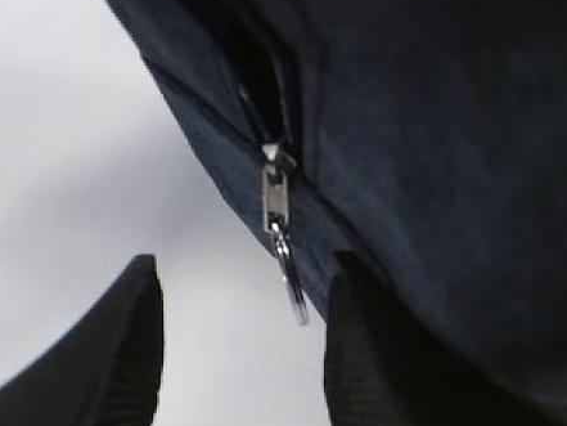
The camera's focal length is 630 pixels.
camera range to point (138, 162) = 25.3 centimetres
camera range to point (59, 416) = 7.0 centimetres
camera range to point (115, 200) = 24.8 centimetres
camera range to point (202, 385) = 21.3 centimetres
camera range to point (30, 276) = 24.1 centimetres
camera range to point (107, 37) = 28.4 centimetres
